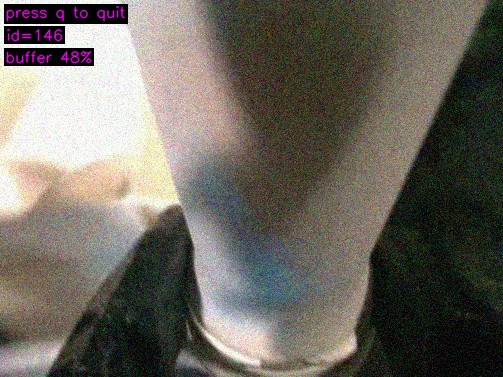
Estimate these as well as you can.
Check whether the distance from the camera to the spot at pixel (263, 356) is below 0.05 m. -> nope
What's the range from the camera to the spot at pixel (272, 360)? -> about 0.083 m
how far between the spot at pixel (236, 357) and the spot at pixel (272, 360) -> about 0.010 m
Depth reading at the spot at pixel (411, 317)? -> about 0.068 m
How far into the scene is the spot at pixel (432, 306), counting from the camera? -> about 0.063 m
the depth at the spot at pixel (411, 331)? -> about 0.068 m
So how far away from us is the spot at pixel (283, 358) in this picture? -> about 0.083 m
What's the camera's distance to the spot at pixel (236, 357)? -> about 0.084 m
